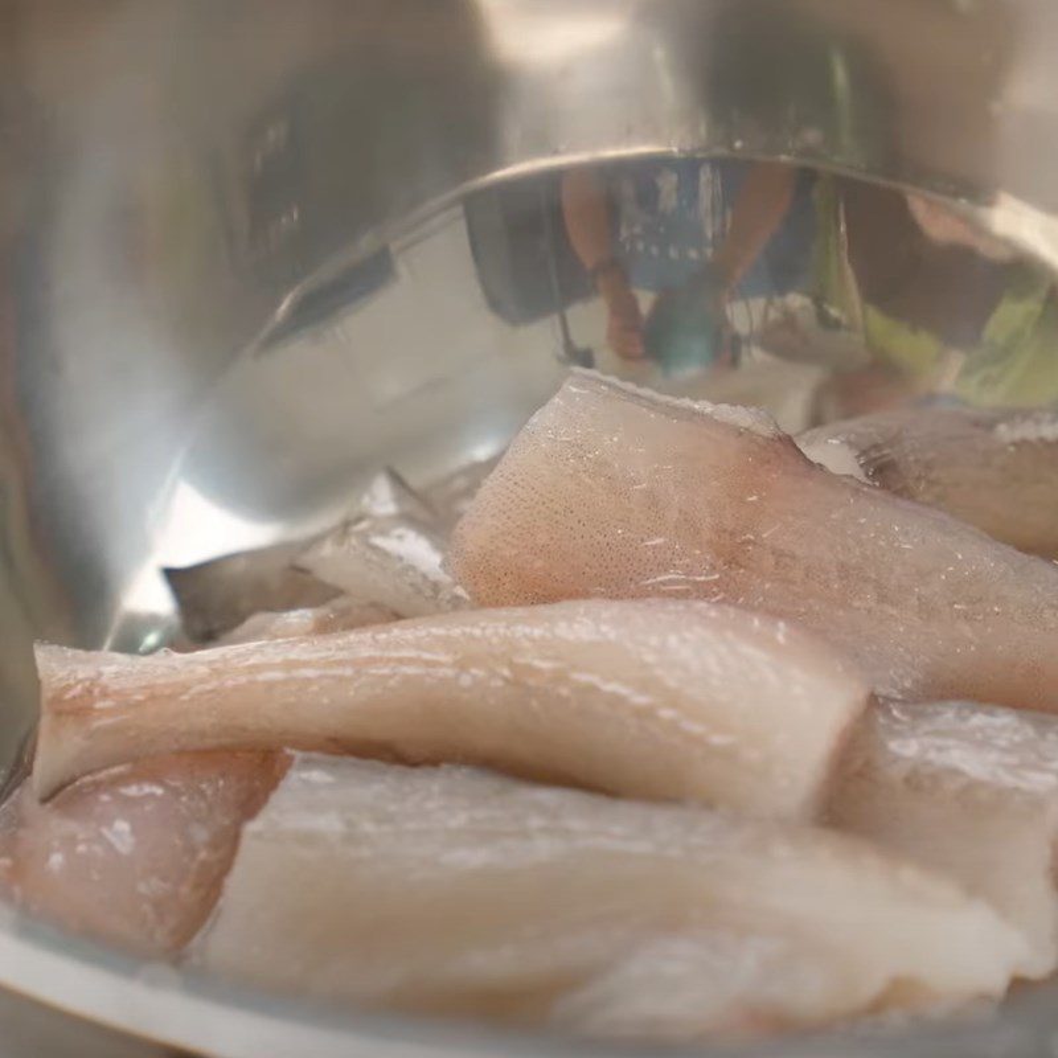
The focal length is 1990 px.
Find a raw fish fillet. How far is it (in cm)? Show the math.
Location: (489, 698)
Endpoints: (46, 698), (866, 698)
Apparent span = 866 − 46 = 820 px
True span ≈ 13.3 cm
Depth = focal length × true span / apparent span = 1990 × 13.3 / 820 = 32.3 cm
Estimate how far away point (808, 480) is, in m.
0.37
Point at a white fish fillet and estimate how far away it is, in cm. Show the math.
Location: (581, 910)
Endpoints: (230, 877), (1024, 950)
Apparent span = √((1024 − 230)² + (950 − 877)²) = 797 px
True span ≈ 11.3 cm
Depth = focal length × true span / apparent span = 1990 × 11.3 / 797 = 28.2 cm
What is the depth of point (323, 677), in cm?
33.4
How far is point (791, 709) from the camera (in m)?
0.30
